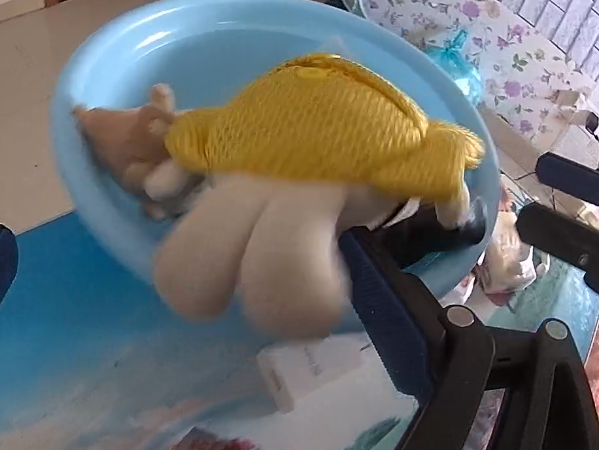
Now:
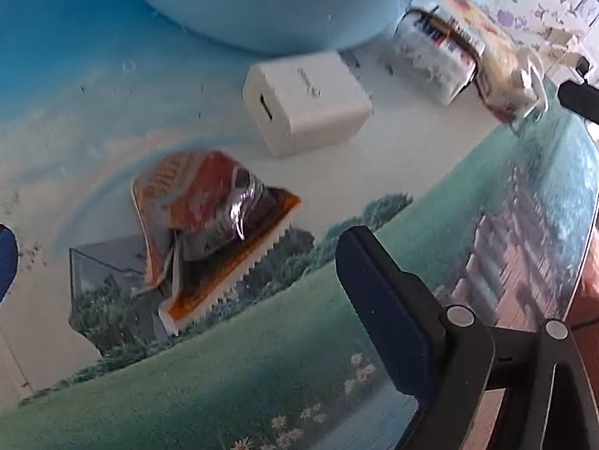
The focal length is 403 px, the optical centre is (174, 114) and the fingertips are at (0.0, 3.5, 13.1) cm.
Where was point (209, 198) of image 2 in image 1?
out of view
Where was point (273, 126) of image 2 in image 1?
[281, 395]
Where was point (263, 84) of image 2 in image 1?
[273, 367]
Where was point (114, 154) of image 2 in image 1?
[150, 423]
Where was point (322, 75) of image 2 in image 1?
[325, 350]
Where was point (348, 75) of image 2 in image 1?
[348, 342]
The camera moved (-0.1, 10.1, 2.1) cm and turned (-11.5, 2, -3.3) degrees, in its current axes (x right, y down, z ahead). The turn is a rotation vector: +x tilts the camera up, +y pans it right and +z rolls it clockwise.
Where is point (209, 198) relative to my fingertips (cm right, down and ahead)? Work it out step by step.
Match in image 1: out of view, so can't triangulate
Depth by eye: about 12.1 cm
Right of the camera = (x - centre x) * depth / focal length = (209 - 174) * 12.1 / 403 = 1.1 cm
Down from the camera = (y - centre y) * depth / focal length = (198 - 114) * 12.1 / 403 = 2.5 cm
From the fingertips = (right, down, depth) - fingertips = (1.1, 2.5, 12.1) - (0.0, 3.5, 13.1) = (1.1, -1.0, -1.0) cm
Between the fingers? maybe
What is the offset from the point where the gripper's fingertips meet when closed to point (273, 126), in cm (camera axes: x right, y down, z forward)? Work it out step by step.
Match in image 1: (281, 395)
Lens distortion: too large to triangulate
Depth by eye: about 16.3 cm
Right of the camera = (x - centre x) * depth / focal length = (273 - 174) * 16.3 / 403 = 4.0 cm
Down from the camera = (y - centre y) * depth / focal length = (126 - 114) * 16.3 / 403 = 0.5 cm
From the fingertips = (right, down, depth) - fingertips = (4.0, 0.5, 16.3) - (0.0, 3.5, 13.1) = (4.0, -3.0, 3.2) cm
Between the fingers? no
